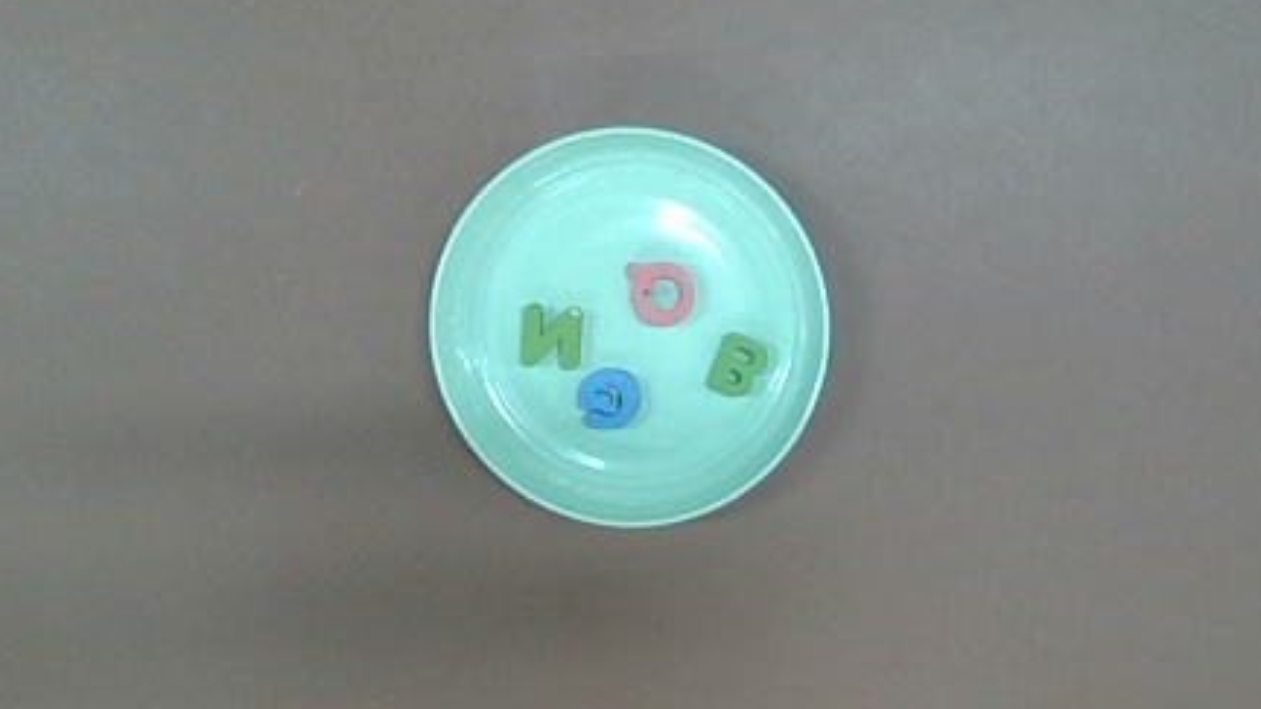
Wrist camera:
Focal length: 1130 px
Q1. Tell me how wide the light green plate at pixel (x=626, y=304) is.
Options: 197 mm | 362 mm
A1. 197 mm

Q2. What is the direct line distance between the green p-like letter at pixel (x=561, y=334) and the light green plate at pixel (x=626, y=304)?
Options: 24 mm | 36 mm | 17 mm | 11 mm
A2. 36 mm

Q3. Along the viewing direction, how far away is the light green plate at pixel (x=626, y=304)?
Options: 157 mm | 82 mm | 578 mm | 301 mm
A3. 578 mm

